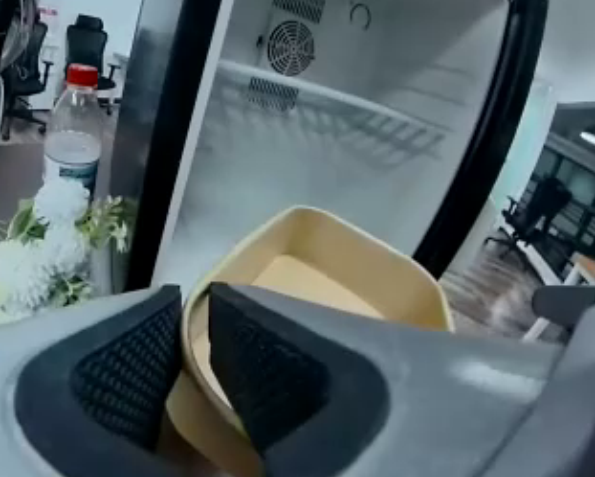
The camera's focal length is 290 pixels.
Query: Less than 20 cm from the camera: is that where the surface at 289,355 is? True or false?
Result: true
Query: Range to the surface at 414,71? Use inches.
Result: 16.1 in
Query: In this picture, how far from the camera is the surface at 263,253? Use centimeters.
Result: 17.4 cm
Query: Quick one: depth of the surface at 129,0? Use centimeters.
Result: 222.2 cm
